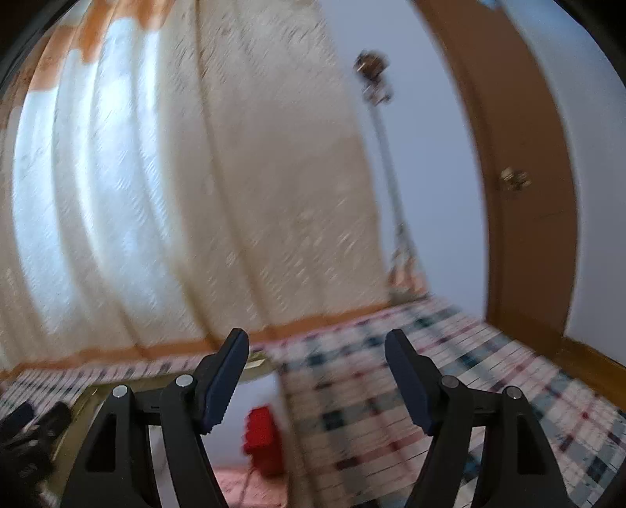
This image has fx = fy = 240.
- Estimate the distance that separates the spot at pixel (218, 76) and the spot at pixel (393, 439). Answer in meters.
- 0.475 m
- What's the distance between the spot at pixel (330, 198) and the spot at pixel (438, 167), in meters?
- 0.276 m
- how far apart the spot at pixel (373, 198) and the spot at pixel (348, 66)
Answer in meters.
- 0.284 m
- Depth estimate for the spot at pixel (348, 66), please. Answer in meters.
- 0.332 m
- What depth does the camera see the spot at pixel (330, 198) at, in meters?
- 0.321 m
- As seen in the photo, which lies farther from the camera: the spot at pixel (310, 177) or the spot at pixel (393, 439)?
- The spot at pixel (310, 177)
